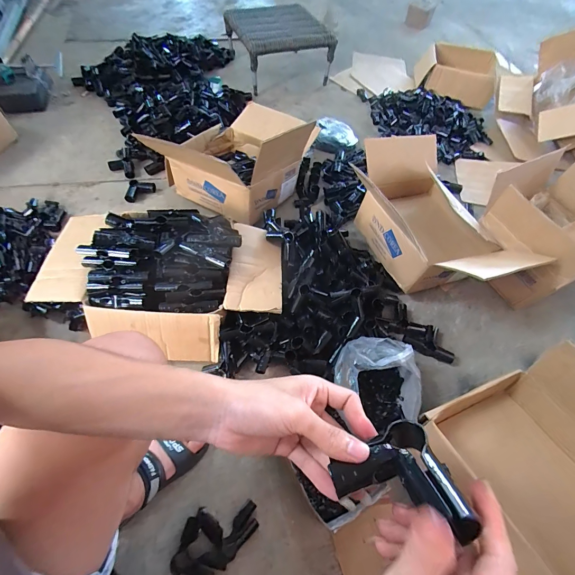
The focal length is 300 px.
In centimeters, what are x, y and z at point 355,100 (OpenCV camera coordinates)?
(33.4, -92.2, 149.6)

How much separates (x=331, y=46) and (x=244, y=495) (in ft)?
5.730

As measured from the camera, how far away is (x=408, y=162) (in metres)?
0.952

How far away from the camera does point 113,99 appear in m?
1.318

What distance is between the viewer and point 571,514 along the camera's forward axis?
591 millimetres

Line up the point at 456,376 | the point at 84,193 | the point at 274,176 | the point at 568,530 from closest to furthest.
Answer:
the point at 568,530
the point at 456,376
the point at 274,176
the point at 84,193

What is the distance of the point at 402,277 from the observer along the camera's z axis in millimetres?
854

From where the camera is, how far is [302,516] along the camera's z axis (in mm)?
621

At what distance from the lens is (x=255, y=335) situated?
0.730 m

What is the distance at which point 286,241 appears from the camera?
0.806m

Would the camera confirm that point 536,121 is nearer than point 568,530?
No

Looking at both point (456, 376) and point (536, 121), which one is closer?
point (456, 376)

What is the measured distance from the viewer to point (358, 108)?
1469mm

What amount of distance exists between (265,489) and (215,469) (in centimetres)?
11.4

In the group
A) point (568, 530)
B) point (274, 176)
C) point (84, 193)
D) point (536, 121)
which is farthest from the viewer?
point (536, 121)

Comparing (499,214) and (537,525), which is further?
(499,214)

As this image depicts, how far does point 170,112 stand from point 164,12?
4.410ft

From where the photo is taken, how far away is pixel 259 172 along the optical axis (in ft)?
2.752

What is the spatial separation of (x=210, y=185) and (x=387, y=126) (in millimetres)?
920

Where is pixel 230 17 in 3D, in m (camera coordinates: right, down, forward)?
(-0.264, -1.246, 1.400)

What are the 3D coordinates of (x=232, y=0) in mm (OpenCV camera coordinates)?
(-383, -2010, 2130)

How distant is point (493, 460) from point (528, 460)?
0.077 metres

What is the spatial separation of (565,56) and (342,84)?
96.0 centimetres
